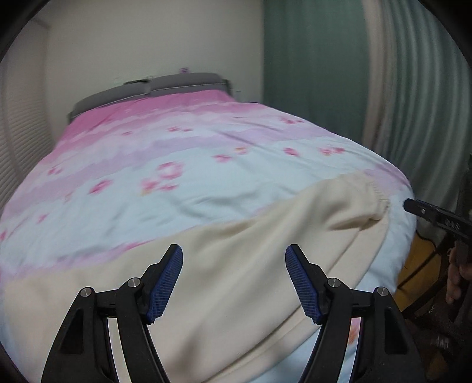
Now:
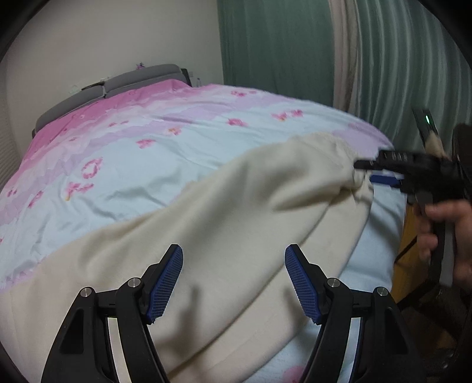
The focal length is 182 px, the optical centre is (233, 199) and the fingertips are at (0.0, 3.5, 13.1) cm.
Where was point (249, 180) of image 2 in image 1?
[318, 208]
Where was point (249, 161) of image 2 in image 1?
[318, 193]
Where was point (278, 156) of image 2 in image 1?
[334, 192]
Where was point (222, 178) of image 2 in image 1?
[301, 204]
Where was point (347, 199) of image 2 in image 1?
[372, 227]
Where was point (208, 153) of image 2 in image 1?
[277, 178]
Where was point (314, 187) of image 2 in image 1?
[352, 216]
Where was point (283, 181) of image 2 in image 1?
[335, 211]
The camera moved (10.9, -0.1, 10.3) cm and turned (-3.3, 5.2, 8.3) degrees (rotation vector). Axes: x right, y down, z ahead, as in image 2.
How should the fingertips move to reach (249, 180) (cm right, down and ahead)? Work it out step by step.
In image 1: (318, 208)
Lens distortion: too large to triangulate
Estimated depth ~ 22.5 cm
Right of the camera = (x - centre x) * depth / focal length = (249 - 233) * 22.5 / 182 = 2.0 cm
Down from the camera = (y - centre y) * depth / focal length = (180 - 199) * 22.5 / 182 = -2.3 cm
Offset = (right, down, depth) - fingertips = (2.0, -2.3, 22.5) - (0.0, 3.5, 13.1) = (2.0, -5.8, 9.4) cm
Is that point where the fingertips would close? no
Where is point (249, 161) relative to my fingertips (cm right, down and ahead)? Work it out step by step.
In image 1: (318, 193)
Lens distortion: too large to triangulate
Estimated depth ~ 23.4 cm
Right of the camera ~ 2.1 cm
Down from the camera ~ -5.1 cm
Offset = (right, down, depth) - fingertips = (2.1, -5.1, 23.4) - (0.0, 3.5, 13.1) = (2.1, -8.6, 10.3) cm
Is that point where the fingertips would close? no
